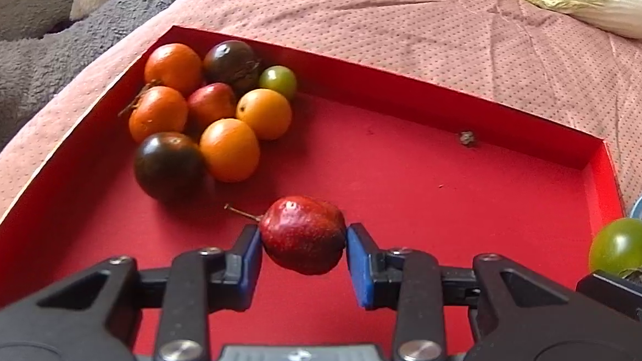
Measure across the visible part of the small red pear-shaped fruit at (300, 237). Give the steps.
Actual size ≈ 2.7 cm
Edges: (292, 271), (310, 197)
Size in the image = √((310 − 292)² + (271 − 197)²) = 76 px
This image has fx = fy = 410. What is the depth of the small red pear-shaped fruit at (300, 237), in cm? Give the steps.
Depth = focal length × actual size / size in the image = 410 × 2.7 / 76 = 14.6 cm
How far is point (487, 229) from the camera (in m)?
0.223
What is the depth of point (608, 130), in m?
0.296
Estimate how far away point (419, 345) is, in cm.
6.3
